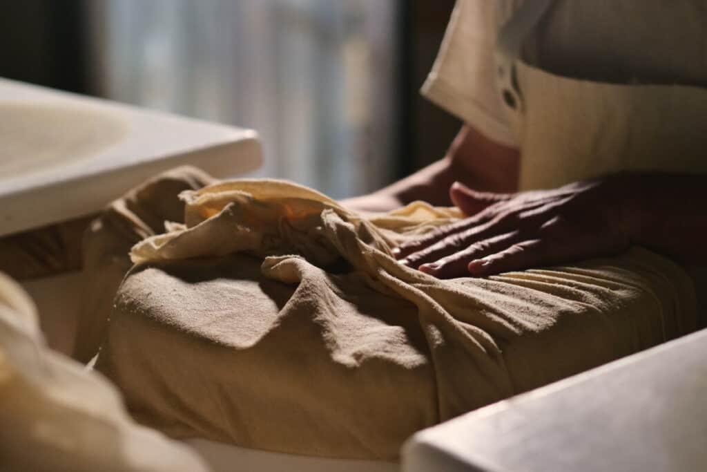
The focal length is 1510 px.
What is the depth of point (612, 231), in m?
1.147
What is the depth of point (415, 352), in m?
0.989
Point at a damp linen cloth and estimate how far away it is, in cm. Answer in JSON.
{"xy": [355, 324], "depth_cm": 102.5}
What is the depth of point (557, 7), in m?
1.365
